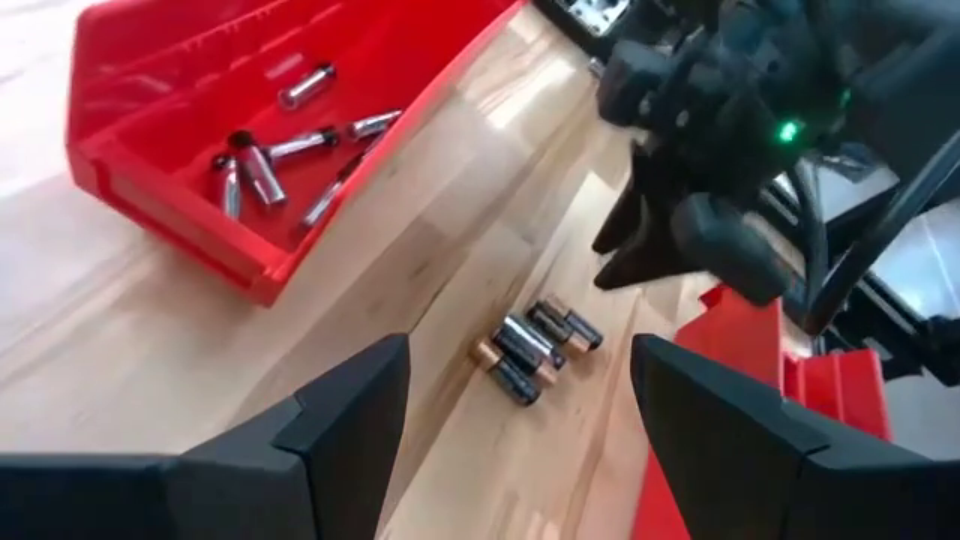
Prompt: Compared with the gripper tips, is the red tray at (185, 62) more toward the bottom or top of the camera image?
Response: top

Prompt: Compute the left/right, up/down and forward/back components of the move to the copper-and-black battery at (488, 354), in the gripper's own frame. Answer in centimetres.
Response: left 0.8 cm; down 8.9 cm; forward 16.0 cm

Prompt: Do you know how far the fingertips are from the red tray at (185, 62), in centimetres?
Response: 20.7 cm

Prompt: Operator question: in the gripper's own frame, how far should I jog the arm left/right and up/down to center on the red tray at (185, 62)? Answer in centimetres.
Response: left 14.2 cm; up 7.1 cm

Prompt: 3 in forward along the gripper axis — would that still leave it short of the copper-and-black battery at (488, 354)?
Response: yes

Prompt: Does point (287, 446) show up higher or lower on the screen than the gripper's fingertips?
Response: lower

